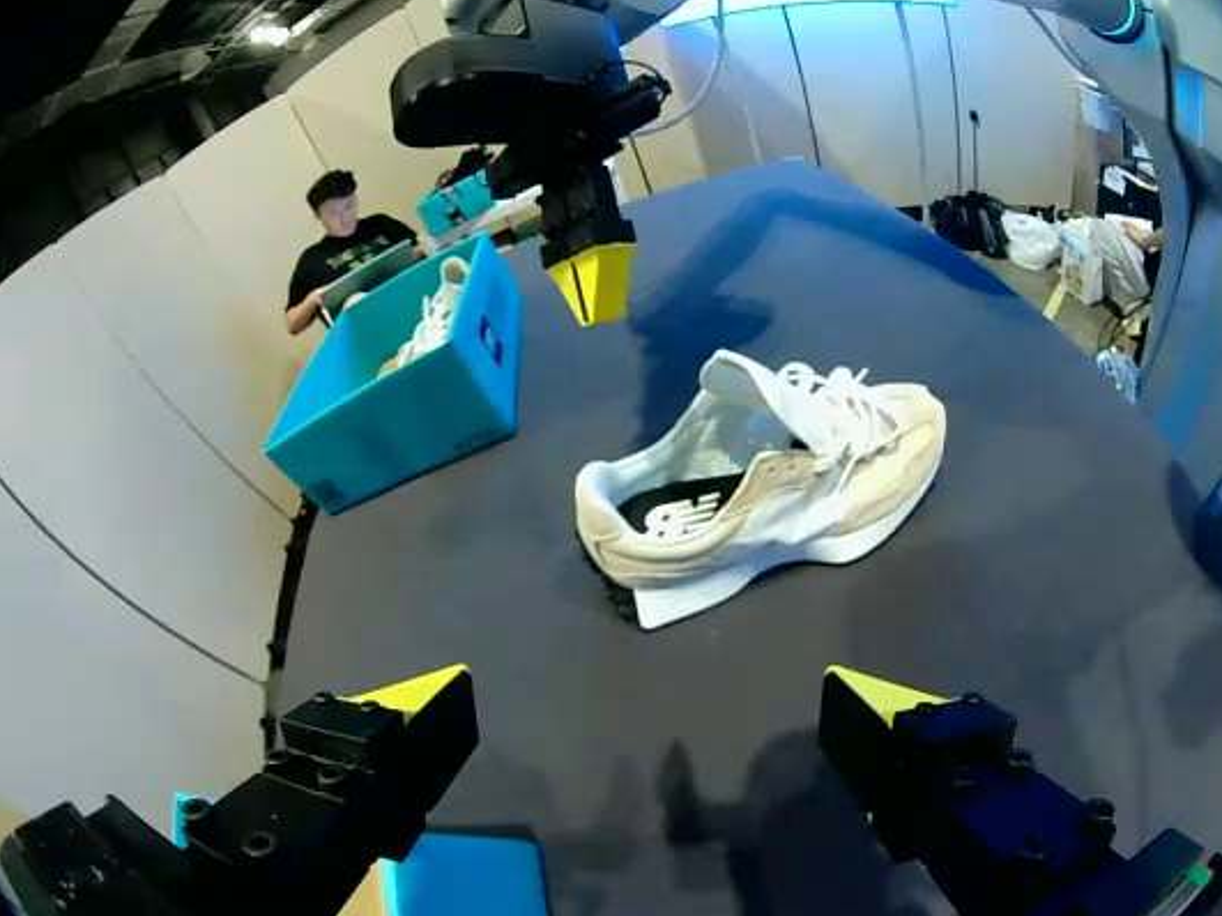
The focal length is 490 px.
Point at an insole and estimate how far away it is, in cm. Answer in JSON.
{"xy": [673, 512], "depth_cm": 33.7}
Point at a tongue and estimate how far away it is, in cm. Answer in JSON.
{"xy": [751, 376], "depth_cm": 25.1}
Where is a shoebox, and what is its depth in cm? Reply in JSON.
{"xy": [357, 431], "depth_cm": 47.1}
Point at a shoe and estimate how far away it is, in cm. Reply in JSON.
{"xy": [797, 466], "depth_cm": 27.2}
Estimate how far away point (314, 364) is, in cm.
58.3
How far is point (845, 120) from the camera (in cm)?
159.8
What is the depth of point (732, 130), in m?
1.71
